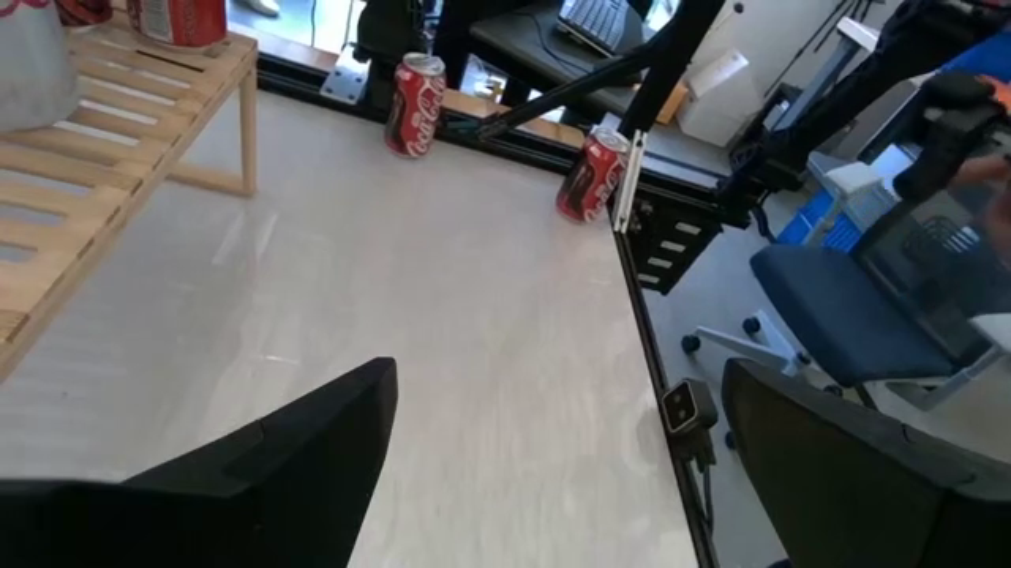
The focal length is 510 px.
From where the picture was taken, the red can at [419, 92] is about 0.631 meters away.
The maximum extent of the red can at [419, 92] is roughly 0.130 meters.
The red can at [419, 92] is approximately 0.059 meters in width.
